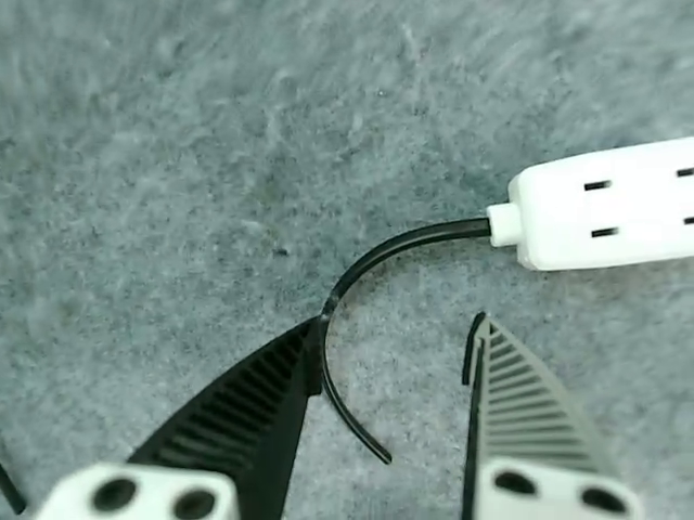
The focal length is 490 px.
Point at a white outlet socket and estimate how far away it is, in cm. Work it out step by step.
Position in the image: (607, 216)
Opposite edges: (587, 153), (601, 266)
Size in pixels = sqrt((601 - 587)^2 + (266 - 153)^2) = 114 px
Actual size ≈ 2.8 cm
Depth = focal length * actual size / size in pixels = 490 * 2.8 / 114 = 12.0 cm
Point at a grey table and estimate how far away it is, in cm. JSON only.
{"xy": [164, 161], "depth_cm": 14.7}
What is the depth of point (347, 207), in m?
0.146
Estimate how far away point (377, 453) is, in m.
0.172
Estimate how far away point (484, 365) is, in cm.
10.4
